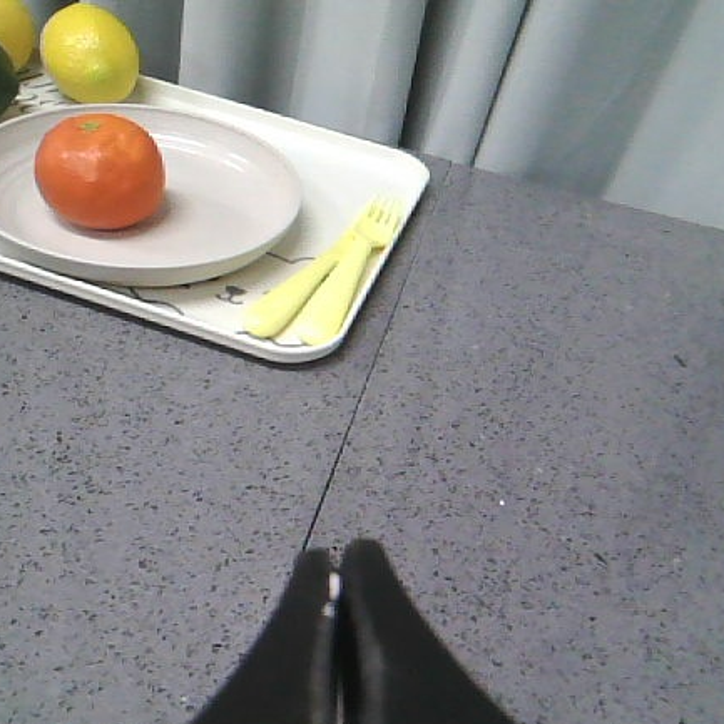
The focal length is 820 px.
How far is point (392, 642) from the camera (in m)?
0.085
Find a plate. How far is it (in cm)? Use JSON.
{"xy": [233, 193], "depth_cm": 54.9}
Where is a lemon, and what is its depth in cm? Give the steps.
Pixel: (89, 49)
Edges: (40, 52), (137, 52)
Apparent size = 137 - 40 = 97 px
True size ≈ 6.6 cm
Distance from the camera = focal length × true size / apparent size = 820 × 6.6 / 97 = 55.8 cm
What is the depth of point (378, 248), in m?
0.511
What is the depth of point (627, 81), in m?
0.610
